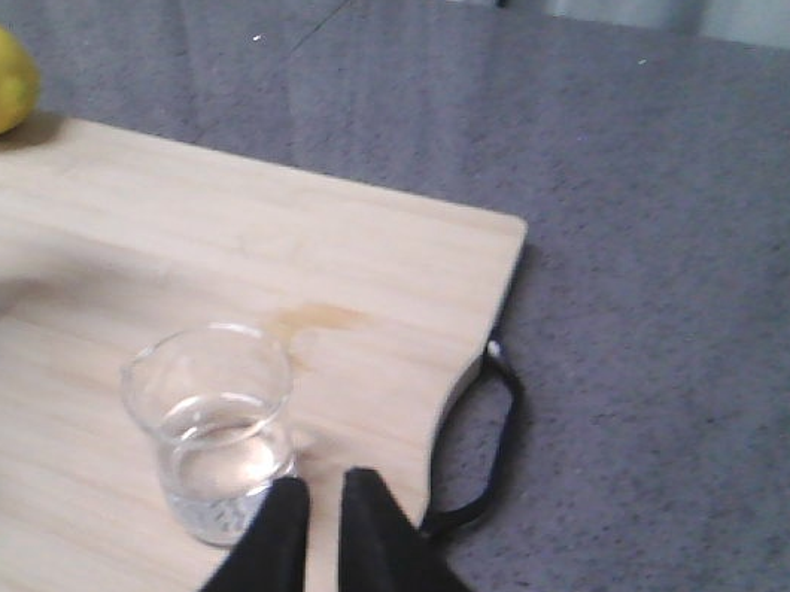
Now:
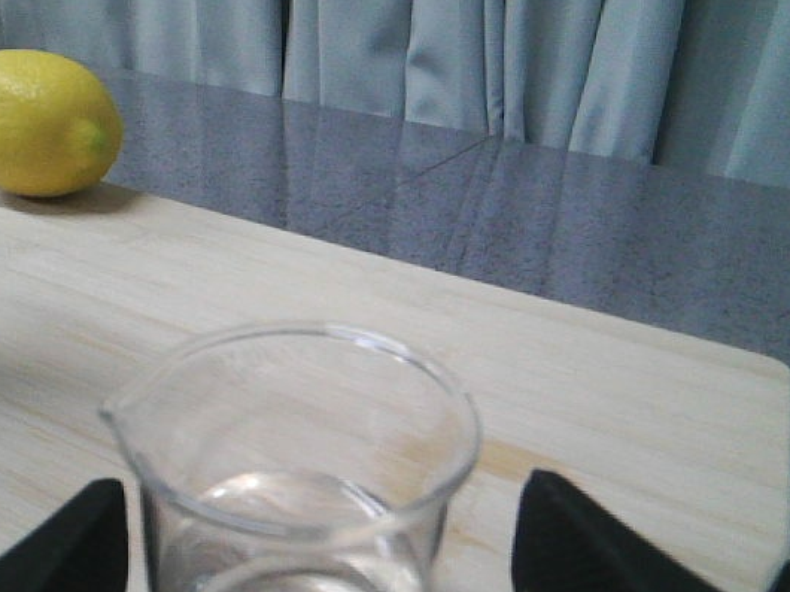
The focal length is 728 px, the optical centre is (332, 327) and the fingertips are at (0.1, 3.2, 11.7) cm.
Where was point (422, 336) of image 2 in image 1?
[287, 230]
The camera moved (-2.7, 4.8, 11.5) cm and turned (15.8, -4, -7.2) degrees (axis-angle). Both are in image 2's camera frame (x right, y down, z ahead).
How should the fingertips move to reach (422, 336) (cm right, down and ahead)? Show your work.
Same point in image 1: (287, 230)
Lens distortion: small
Without the rotation = (287, 230) rotated by (-15.8, 4, 7.2) degrees = (338, 430)
Shift in y = 430 - 336 = 94 px
Pixels from centre = 430 - 327 = 103 px
Depth = (focal length * move down - pixels from centre * move ahead) / shift = (728 * 4.8 - 103 * 11.5) / 94 = (3494.4 - 1184.5) / 94 = 2309.9 / 94 = 24.6 cm
Right of the camera = (x - centre x) * depth / focal length = (422 - 332) * 24.6 / 728 = 3.0 cm
Down from the camera = (y - centre y) * depth / focal length = (336 - 327) * 24.6 / 728 = 0.3 cm
Offset = (right, down, depth) - fingertips = (3.0, 0.3, 24.6) - (0.1, 3.2, 11.7) = (2.9, -2.9, 12.9) cm
If I closed now, would that point be between the fingertips? no
